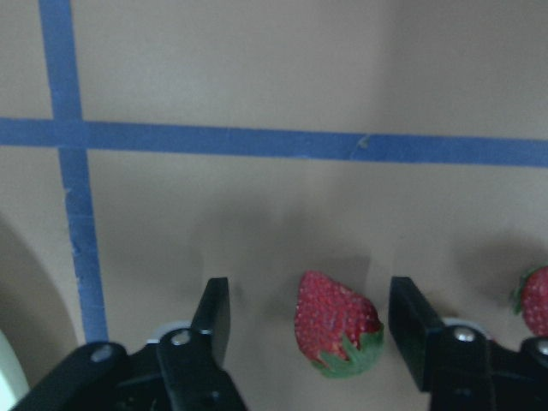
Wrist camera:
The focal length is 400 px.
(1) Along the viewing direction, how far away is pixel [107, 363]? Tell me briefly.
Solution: About 4.0 inches from the camera.
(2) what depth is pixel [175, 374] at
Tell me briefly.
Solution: 3.5 inches from the camera.
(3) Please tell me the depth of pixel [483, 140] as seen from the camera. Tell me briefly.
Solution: Close to 5.5 inches.
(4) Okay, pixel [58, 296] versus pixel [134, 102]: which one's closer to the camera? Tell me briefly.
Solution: Looks like pixel [134, 102].
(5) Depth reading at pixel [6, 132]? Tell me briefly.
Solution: 5.3 inches from the camera.
